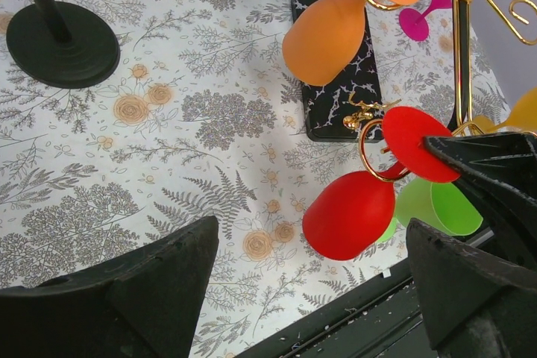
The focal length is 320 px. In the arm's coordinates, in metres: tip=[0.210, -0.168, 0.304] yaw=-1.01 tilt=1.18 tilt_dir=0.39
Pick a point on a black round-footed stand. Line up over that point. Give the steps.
Black round-footed stand: at (63, 45)
Spot straight below the gripper: (221, 253)
Gap right in the image ~ -0.205 m
Gap up in the image ~ 0.234 m
Image right, in the arm's axes = (cos(yaw), sin(yaw)) = (cos(-1.01), sin(-1.01)) = (0.532, -0.847)
Image up, in the arm's axes = (-sin(yaw), cos(yaw)) = (0.847, 0.532)
Move = gap right * image right + gap up * image up = -0.205 * (0.532, -0.847) + 0.234 * (0.847, 0.532) = (0.089, 0.298) m
Target = tip + move = (0.210, -0.168) + (0.089, 0.298) = (0.299, 0.130) m
Length of the move = sqrt(0.089**2 + 0.298**2) = 0.311 m
Already lined up (within 0.02 m)? 0.311 >= 0.02, so no
